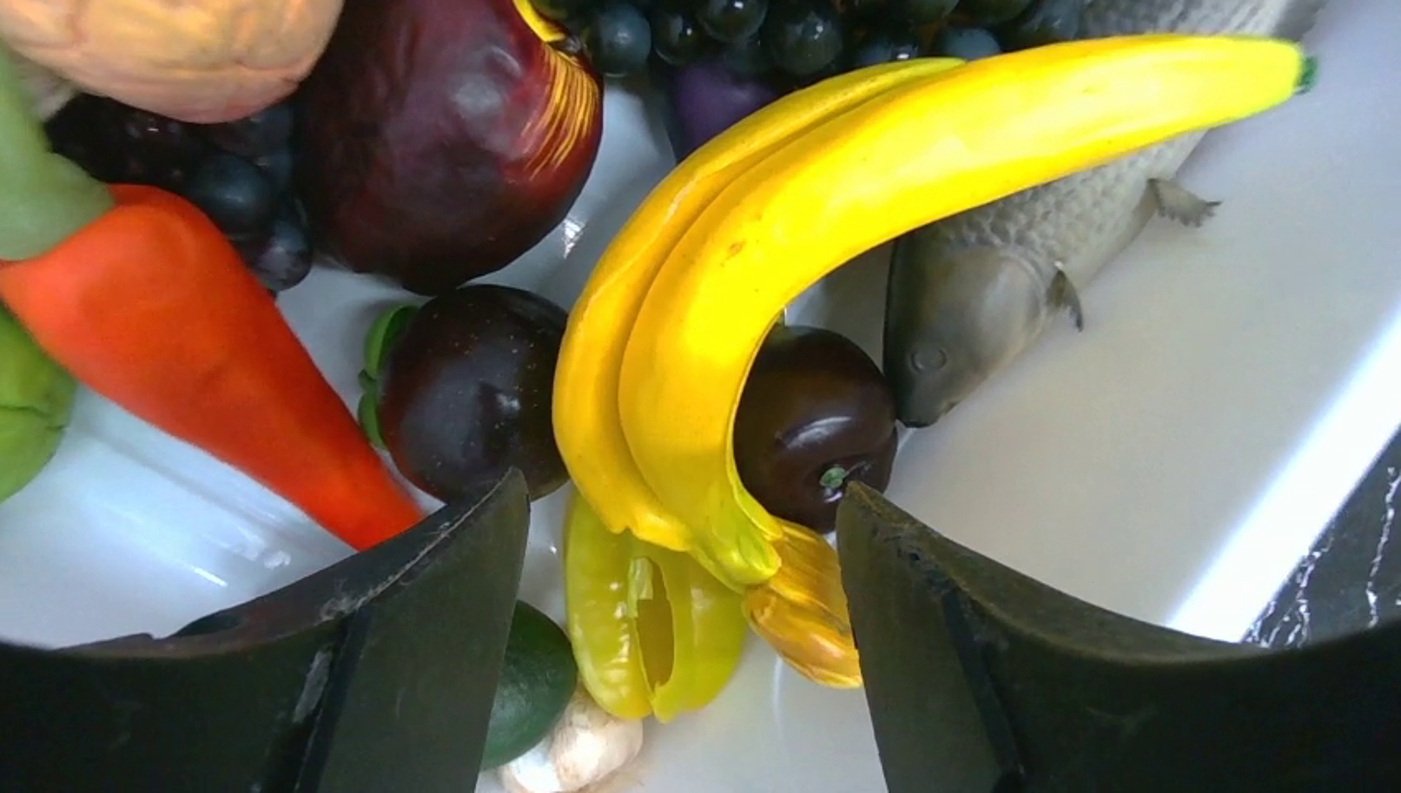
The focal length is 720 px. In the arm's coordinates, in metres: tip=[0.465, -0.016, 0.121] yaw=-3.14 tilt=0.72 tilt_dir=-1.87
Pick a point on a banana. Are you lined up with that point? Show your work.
Banana: at (1033, 114)
Where the gripper would land if lowered vertically: (667, 479)
Offset right in the picture ~ 0.058 m
Offset up in the picture ~ 0.074 m
Picture right, in the arm's axes = (cos(yaw), sin(yaw)) = (cos(-3.14), sin(-3.14)) = (-1.000, -0.002)
Picture up, in the arm's axes = (-sin(yaw), cos(yaw)) = (0.002, -1.000)
Move = offset right * picture right + offset up * picture up = 0.058 * (-1.000, -0.002) + 0.074 * (0.002, -1.000) = (-0.058, -0.074) m
Target = tip + move = (0.465, -0.016) + (-0.058, -0.074) = (0.407, -0.090) m
Length of the move = sqrt((-0.058)**2 + (-0.074)**2) = 0.094 m
Lined up (within 0.02 m)? 0.094 >= 0.02, so no
